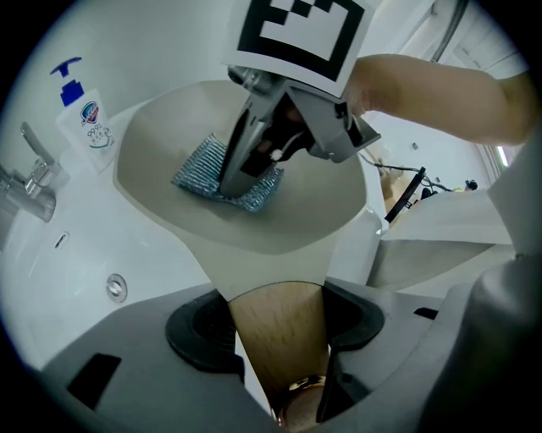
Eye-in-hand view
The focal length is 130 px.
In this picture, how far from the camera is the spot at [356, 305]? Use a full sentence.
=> The z-distance from the camera to the spot at [356, 305] is 5.8 cm.
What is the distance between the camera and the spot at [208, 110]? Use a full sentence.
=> The spot at [208, 110] sits 17.3 cm from the camera.
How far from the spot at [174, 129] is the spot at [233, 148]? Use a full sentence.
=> The spot at [174, 129] lies at a distance from the spot at [233, 148] of about 11.0 cm.
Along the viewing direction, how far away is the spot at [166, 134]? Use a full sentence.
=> The picture puts the spot at [166, 134] at a depth of 12.7 cm.
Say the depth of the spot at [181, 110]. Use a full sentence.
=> The estimated depth of the spot at [181, 110] from the camera is 13.5 cm.
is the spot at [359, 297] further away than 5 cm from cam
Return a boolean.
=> true
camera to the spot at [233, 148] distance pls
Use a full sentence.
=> The z-distance from the camera to the spot at [233, 148] is 13.3 cm.
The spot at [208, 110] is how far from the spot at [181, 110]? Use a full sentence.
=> The direct distance between the spot at [181, 110] and the spot at [208, 110] works out to 5.3 cm.
